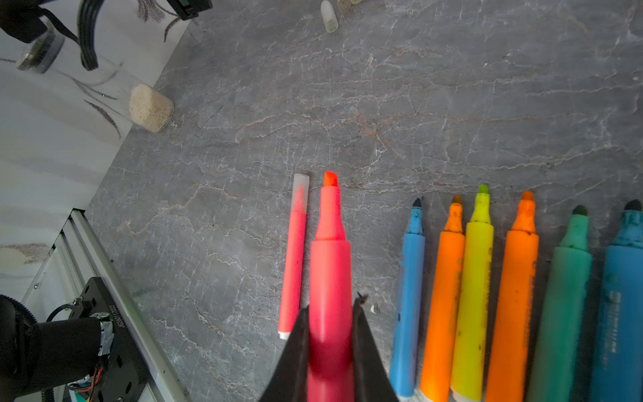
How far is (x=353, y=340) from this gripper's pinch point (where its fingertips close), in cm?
2.3

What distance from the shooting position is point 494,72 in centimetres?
18.0

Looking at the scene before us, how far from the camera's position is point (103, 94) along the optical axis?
1.385 ft

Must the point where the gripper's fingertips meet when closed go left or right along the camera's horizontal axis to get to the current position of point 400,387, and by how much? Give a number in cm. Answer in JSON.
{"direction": "right", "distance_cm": 4.5}

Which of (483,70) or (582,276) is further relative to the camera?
(483,70)

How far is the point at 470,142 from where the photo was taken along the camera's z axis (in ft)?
0.570

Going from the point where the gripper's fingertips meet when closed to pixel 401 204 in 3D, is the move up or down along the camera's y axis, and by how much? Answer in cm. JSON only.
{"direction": "up", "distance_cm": 4.2}

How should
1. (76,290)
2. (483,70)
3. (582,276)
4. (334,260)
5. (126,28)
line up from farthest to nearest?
(126,28), (76,290), (483,70), (582,276), (334,260)

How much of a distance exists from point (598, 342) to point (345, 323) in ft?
0.456

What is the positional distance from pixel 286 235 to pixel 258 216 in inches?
1.72

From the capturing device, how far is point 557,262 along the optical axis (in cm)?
12.7

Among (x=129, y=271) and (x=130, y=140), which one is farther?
(x=130, y=140)

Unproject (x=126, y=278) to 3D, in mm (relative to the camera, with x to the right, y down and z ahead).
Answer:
(-286, 112, 320)

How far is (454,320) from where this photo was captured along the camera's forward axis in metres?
0.139

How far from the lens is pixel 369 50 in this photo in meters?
0.242

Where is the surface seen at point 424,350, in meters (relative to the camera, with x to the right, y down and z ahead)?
(0.063, 0.098, 0.151)

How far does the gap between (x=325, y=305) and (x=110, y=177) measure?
0.555 metres

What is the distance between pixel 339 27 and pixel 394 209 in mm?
220

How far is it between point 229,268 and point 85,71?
45.2 centimetres

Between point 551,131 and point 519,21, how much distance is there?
0.095m

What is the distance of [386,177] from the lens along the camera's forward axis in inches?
7.68

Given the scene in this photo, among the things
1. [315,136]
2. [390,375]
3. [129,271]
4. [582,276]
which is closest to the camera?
[582,276]

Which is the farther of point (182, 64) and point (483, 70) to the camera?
point (182, 64)

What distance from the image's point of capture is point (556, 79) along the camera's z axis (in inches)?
6.32

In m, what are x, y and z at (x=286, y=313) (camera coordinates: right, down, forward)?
(-0.036, 0.094, 0.189)

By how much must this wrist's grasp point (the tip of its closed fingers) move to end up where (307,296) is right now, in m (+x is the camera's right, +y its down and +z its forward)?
(-0.018, 0.034, 0.103)

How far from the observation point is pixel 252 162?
0.274 meters
